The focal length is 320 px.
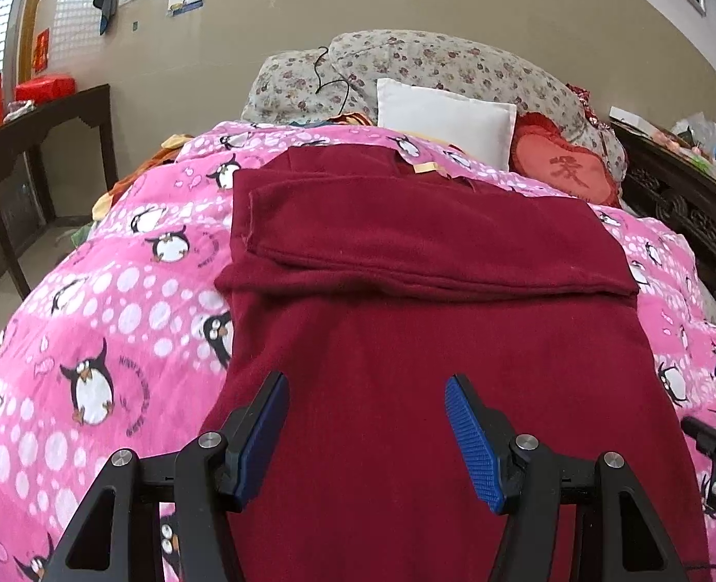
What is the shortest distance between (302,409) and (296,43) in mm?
1296

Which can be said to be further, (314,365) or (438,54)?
(438,54)

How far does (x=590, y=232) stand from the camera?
26.7 cm

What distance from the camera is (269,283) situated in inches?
8.26

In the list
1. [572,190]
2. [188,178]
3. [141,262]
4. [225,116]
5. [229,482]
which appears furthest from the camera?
[225,116]

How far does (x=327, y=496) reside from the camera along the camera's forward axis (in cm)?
13.0

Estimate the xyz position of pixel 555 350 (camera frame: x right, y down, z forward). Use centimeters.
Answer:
(14.9, 4.4, 20.3)

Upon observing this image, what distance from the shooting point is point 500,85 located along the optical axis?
30.05 inches

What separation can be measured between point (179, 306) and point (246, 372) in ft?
0.263

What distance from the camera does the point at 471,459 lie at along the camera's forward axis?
0.082 metres

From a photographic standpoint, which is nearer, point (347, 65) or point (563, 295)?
point (563, 295)

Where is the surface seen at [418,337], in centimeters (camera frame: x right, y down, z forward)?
(4.1, 3.1, 21.2)

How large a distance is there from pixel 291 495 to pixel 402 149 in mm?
403

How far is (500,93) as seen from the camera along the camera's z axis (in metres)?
0.773

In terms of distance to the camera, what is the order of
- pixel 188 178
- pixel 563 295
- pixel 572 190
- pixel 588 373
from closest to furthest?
pixel 588 373, pixel 563 295, pixel 188 178, pixel 572 190

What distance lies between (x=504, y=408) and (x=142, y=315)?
249 mm

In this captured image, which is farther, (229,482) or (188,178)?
(188,178)

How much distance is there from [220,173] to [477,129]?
0.694m

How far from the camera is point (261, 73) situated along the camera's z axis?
78.7 centimetres

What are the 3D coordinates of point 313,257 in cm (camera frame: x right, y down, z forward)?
(-3.2, -2.4, 22.9)

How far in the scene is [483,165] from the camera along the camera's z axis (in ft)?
1.649

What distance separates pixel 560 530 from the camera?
0.107m

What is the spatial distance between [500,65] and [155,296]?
107.6 centimetres
